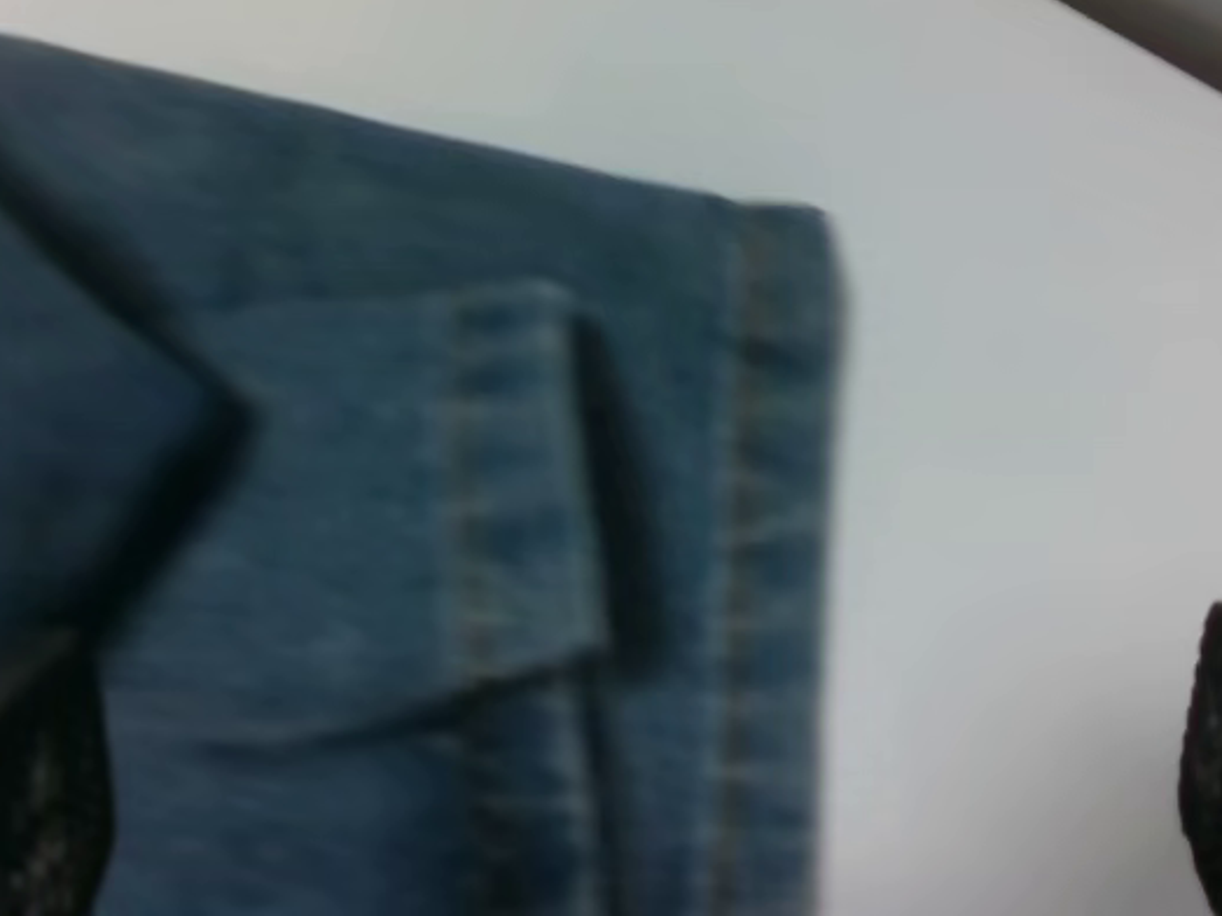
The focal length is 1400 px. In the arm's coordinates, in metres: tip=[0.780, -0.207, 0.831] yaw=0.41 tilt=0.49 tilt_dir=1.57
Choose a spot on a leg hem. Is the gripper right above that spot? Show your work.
Leg hem: at (522, 554)
Spot straight below the gripper: (512, 610)
Offset right in the picture ~ 0.001 m
Offset up in the picture ~ 0.008 m
Picture right, in the arm's axes = (cos(yaw), sin(yaw)) = (cos(0.41), sin(0.41)) = (0.917, 0.399)
Picture up, in the arm's axes = (-sin(yaw), cos(yaw)) = (-0.399, 0.917)
Move = offset right * picture right + offset up * picture up = 0.001 * (0.917, 0.399) + 0.008 * (-0.399, 0.917) = (-0.002, 0.008) m
New position = tip + move = (0.780, -0.207) + (-0.002, 0.008) = (0.778, -0.199) m
Length of the move = sqrt((-0.002)**2 + 0.008**2) = 0.008 m
Lined up (within 0.02 m)? 0.008 < 0.02, so yes
